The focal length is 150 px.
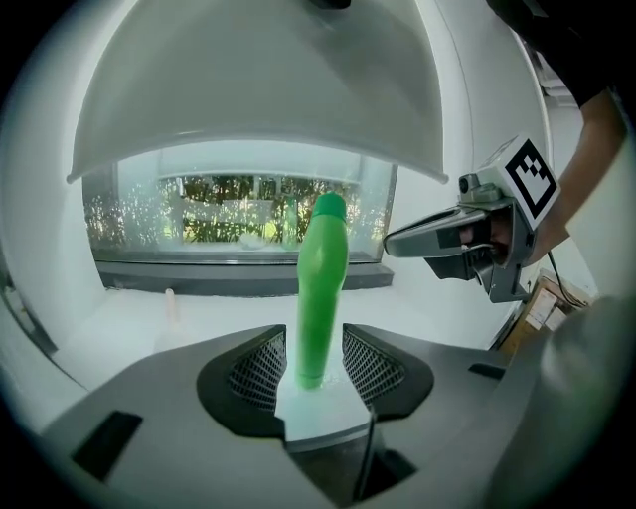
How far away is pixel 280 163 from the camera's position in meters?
0.48

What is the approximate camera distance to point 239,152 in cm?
42.9

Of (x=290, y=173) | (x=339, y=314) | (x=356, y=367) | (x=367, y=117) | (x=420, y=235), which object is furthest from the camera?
(x=290, y=173)

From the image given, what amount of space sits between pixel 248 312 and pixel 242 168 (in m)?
0.47

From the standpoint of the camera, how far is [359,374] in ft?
0.30

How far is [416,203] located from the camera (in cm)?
38.7

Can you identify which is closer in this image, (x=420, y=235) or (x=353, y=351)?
(x=353, y=351)

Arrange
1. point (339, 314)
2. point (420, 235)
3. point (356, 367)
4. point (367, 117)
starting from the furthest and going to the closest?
point (339, 314) > point (367, 117) > point (420, 235) > point (356, 367)

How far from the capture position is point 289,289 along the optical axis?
369mm

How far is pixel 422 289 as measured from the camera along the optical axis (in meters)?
0.37

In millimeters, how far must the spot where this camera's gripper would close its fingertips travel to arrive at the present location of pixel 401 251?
114

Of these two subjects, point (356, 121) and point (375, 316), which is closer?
point (356, 121)

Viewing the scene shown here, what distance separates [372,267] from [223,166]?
0.63 m

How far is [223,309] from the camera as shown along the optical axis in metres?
0.29

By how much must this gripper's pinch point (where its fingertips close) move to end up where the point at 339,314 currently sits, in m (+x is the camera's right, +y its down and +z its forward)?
(0.040, 0.090, 0.223)

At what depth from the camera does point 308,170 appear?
0.50 meters

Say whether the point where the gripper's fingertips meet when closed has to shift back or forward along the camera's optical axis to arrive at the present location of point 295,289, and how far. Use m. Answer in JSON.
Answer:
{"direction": "forward", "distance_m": 0.264}

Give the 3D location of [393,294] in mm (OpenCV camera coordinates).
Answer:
(231, 129, 429)

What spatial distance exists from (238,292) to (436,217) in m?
0.41

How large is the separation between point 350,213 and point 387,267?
0.24 meters

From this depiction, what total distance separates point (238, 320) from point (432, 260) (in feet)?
1.15

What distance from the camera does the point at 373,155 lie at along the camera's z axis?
0.23 m

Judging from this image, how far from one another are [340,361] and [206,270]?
37.9 centimetres

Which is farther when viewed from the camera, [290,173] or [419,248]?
[290,173]

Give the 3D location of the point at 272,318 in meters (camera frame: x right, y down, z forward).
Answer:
(-0.097, 0.138, 0.295)

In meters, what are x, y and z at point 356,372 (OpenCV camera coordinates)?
(0.028, 0.090, 0.094)

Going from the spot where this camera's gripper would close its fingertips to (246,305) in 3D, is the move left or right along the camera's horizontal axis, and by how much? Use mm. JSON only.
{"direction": "left", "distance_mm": 173}
